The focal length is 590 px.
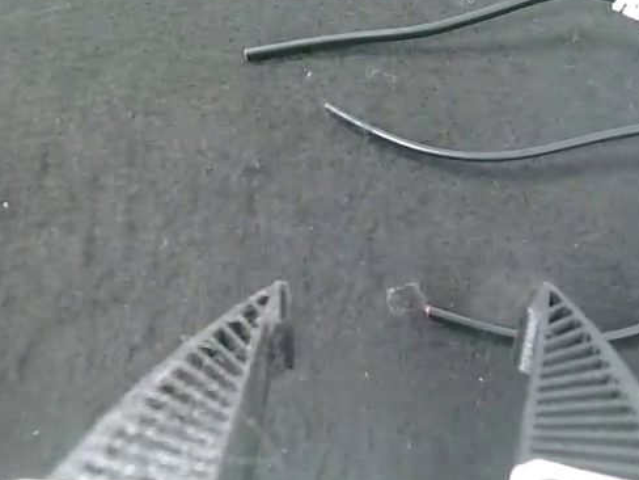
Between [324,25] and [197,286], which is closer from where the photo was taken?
[197,286]

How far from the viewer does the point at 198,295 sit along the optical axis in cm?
18.5

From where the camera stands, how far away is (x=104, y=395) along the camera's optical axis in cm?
17.9

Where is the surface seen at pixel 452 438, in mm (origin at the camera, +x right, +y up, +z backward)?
(37, -55, -164)

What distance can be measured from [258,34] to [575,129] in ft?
0.377

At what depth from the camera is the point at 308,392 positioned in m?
0.173

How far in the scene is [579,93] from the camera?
0.636 feet

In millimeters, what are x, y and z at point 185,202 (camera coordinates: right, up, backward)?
(-44, 12, -197)

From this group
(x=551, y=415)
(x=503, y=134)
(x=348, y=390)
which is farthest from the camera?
(x=503, y=134)

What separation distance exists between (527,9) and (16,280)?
194 mm

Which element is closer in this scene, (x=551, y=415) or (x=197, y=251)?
(x=551, y=415)

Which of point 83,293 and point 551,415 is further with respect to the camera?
point 83,293

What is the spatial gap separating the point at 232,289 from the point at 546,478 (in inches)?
4.73

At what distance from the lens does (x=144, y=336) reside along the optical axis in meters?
0.183

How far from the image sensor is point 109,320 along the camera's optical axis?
18.6cm

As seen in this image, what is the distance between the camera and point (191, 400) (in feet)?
0.312

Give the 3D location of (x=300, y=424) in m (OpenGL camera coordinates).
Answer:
(-0.005, -0.052, -0.170)

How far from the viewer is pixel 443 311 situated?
0.175 metres

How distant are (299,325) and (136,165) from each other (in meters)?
0.079

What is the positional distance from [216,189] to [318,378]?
2.75 inches

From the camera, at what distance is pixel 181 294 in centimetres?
18.6

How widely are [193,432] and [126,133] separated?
14.3 cm

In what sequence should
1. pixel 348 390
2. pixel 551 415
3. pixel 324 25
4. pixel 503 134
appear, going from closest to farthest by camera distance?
pixel 551 415 < pixel 348 390 < pixel 503 134 < pixel 324 25
